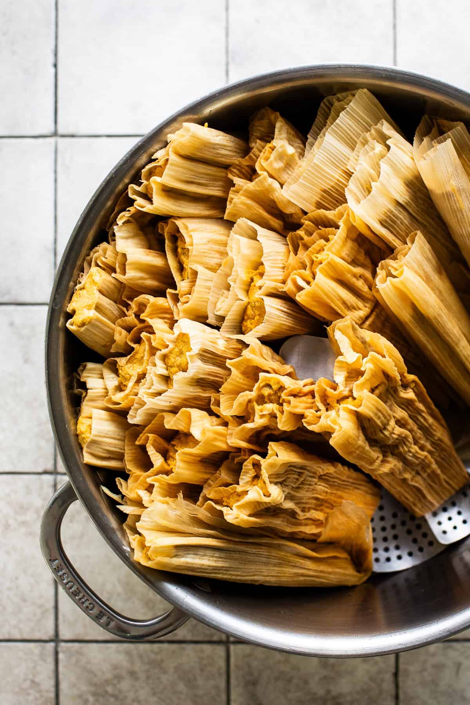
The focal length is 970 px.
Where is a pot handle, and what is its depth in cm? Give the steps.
Location: (84, 589)
Edge pixels: (42, 520), (146, 639)
Span in pixels = √((146 − 42)² + (639 − 520)²) = 158 px
Actual span ≈ 9.1 cm
Distance from the camera = focal length × actual span ÷ span in pixels = 970 × 9.1 ÷ 158 = 55.9 cm
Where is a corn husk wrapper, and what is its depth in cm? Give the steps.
Location: (252, 551)
Edge pixels: (129, 536), (370, 557)
Span in pixels = √((370 − 129)² + (557 − 536)²) = 242 px
Actual span ≈ 13.8 cm
Distance from the camera = focal length × actual span ÷ span in pixels = 970 × 13.8 ÷ 242 = 55.3 cm
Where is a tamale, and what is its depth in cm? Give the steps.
Location: (285, 491)
Edge pixels: (202, 491), (378, 491)
Span in pixels = 378 − 202 = 176 px
Actual span ≈ 10.0 cm
Distance from the camera = focal length × actual span ÷ span in pixels = 970 × 10.0 ÷ 176 = 55.1 cm
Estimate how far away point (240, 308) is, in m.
0.552
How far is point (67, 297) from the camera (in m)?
0.553
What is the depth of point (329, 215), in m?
0.541
